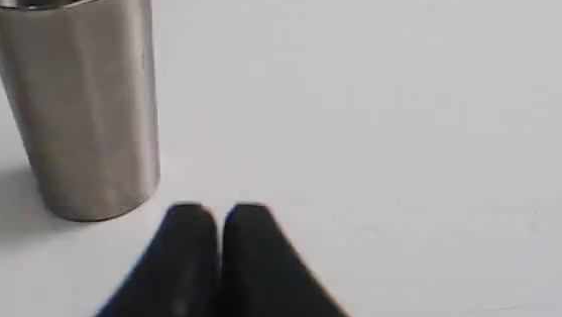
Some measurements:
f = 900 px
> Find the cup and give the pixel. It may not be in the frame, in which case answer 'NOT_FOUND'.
(73, 70)
